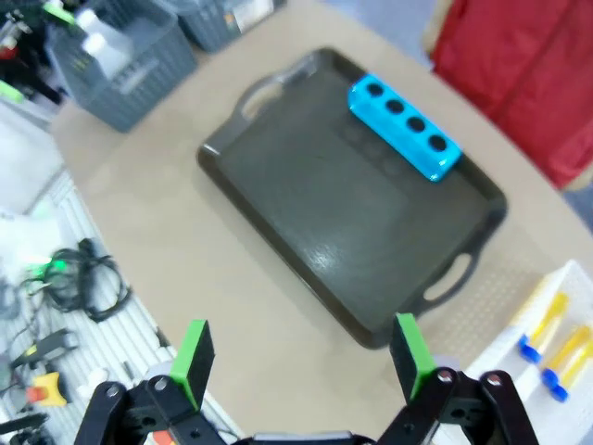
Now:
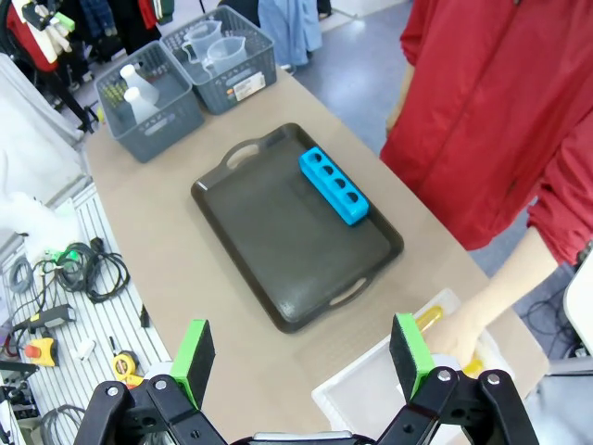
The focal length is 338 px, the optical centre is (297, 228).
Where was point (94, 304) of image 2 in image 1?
[97, 324]
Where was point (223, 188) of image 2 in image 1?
[242, 148]
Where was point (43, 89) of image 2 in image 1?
[11, 81]
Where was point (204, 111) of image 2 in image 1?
[197, 51]
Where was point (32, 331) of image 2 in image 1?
[33, 366]
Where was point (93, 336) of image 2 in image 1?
[103, 364]
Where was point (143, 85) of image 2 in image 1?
[109, 33]
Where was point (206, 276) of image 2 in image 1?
[239, 279]
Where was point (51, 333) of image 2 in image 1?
[55, 365]
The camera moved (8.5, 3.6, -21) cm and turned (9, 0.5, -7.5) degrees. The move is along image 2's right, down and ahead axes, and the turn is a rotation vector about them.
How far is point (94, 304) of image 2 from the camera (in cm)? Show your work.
Same point in image 1: (97, 324)
Lens distortion: too large to triangulate
Estimated depth ≈ 80.6 cm
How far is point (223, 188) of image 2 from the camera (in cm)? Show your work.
Same point in image 1: (242, 148)
Lens distortion: small
Corrected for the turn = (242, 148) rotated by (-9, -0.5, 7.5) degrees = (248, 196)
Disparity in x = 248 − 223 = 25 px
Pixels from centre = 248 − 297 = -49 px
Depth = (focal length × move right − pixels from centre × move ahead) / disparity = (338 × 8.5 − (-49) × (-21)) / 25 = (2873 − 1029) / 25 = 1844 / 25 = 73.8 cm
